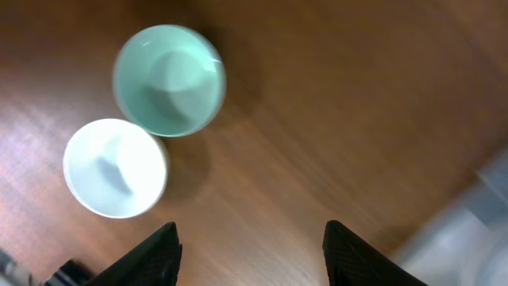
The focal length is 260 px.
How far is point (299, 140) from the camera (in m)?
0.336
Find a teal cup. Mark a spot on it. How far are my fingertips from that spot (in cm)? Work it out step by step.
Where the fingertips would meet: pixel (252, 235), depth ≈ 9.5 cm
Teal cup: pixel (168, 72), depth ≈ 32.4 cm
Forward = object depth - fingertip depth = 32.4 - 9.5 = 22.9 cm
Right of the fingertips ≈ -10.8 cm
Down from the fingertips ≈ -12.3 cm
Straight-line distance = √(forward² + right² + down²) = √(22.9² + (-10.8)² + (-12.3)²) = 28.1 cm
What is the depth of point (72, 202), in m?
0.358
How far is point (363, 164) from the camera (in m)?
0.337
